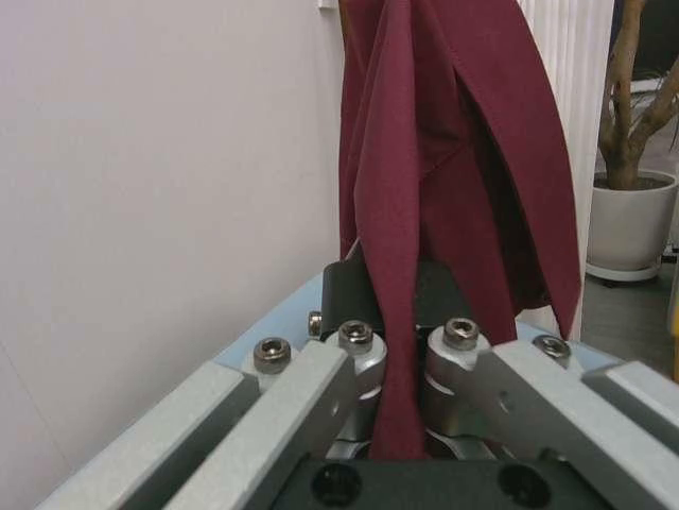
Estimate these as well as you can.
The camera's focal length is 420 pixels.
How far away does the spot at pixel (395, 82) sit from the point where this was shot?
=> 15.1 centimetres from the camera.
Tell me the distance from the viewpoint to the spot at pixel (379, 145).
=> The camera is 15.6 centimetres from the spot at pixel (379, 145).
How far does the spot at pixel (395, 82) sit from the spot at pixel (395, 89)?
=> 0.3 centimetres or so.
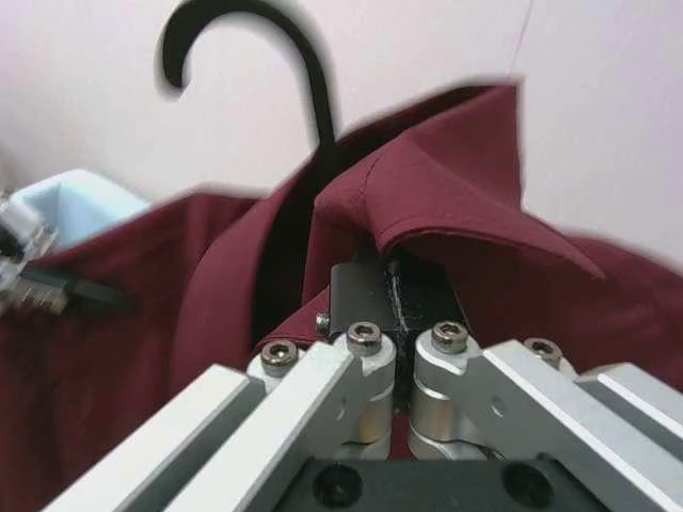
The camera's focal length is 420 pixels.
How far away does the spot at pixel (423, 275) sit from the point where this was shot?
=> 15.3 centimetres from the camera.
